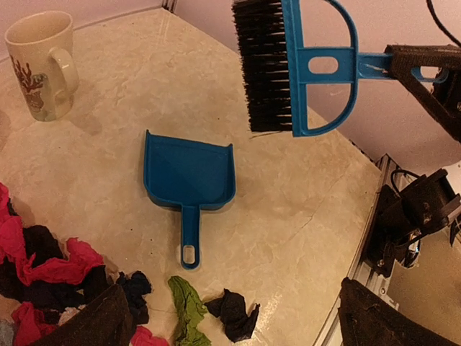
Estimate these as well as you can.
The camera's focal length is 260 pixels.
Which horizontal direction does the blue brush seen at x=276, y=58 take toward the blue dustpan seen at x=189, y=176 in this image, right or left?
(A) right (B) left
(B)
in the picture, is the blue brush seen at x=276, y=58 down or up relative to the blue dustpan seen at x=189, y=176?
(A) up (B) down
(A)
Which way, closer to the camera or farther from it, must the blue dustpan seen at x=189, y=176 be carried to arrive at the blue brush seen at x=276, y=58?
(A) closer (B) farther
(A)
